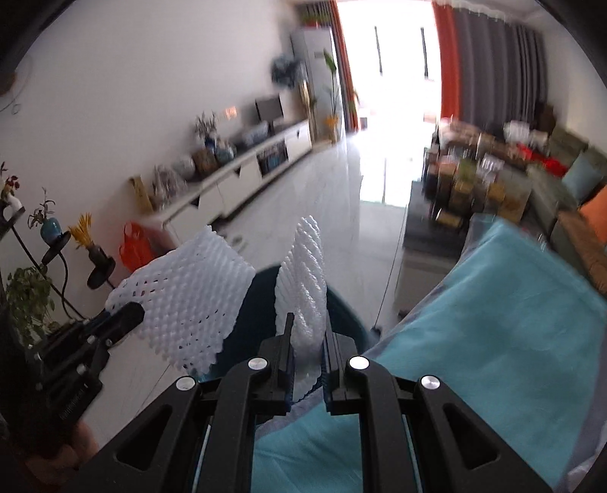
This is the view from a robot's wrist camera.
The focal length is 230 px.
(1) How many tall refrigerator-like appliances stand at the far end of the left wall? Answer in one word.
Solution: One
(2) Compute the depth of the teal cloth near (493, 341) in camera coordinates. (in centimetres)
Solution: The teal cloth near (493, 341) sits about 15 centimetres away.
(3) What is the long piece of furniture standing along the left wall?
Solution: It is a long, low white cabinet with drawers.
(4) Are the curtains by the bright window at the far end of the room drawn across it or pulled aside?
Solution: The curtains are pulled aside, letting the light in.
